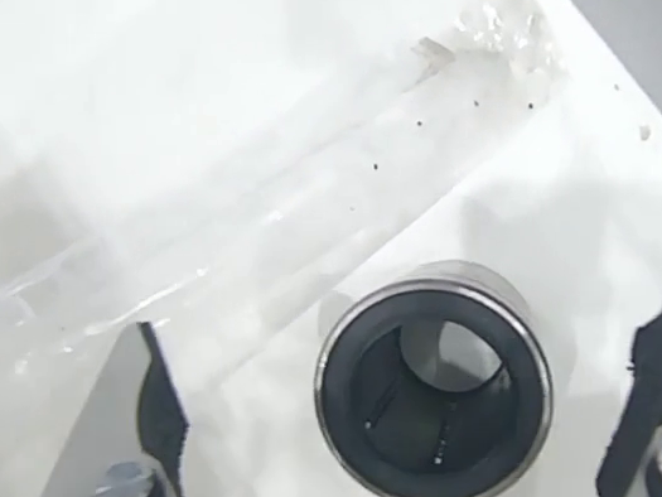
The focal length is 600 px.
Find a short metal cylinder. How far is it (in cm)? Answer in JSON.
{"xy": [430, 440], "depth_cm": 14.8}
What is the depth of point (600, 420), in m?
0.190
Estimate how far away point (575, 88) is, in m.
0.177
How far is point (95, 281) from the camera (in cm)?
21.5
